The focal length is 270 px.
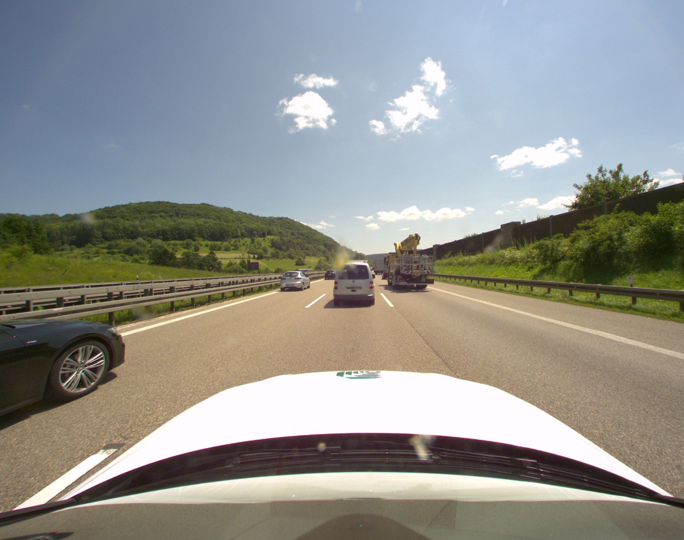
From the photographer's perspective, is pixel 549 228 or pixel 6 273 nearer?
pixel 549 228

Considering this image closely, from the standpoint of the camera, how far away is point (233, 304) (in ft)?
41.6

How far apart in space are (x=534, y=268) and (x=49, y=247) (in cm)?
8054

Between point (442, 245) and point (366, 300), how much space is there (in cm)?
4418

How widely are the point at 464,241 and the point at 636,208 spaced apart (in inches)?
991

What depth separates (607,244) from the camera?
1265 centimetres

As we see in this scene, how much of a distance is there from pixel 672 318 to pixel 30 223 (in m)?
84.9

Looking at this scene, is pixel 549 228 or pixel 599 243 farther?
pixel 549 228

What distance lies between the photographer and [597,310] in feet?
27.8

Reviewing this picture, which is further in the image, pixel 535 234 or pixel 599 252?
pixel 535 234

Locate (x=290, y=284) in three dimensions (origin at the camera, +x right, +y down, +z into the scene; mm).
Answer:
(-3578, 1027, 19245)

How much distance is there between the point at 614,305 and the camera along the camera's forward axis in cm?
866

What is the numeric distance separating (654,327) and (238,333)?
9854 mm

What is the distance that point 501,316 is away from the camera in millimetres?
8055

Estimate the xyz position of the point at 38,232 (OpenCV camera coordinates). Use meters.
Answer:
(-59.68, -7.29, 56.64)

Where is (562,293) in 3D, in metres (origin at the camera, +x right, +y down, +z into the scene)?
(9.99, 1.05, 11.91)

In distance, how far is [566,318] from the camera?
735 cm

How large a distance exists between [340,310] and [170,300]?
20.7 feet

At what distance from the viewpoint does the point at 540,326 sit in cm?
657

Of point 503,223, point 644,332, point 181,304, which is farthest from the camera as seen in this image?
point 503,223

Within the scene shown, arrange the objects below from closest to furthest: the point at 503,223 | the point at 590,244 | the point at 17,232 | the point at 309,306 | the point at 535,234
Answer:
the point at 309,306, the point at 590,244, the point at 535,234, the point at 503,223, the point at 17,232

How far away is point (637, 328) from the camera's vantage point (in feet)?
19.8

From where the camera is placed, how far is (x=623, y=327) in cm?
616
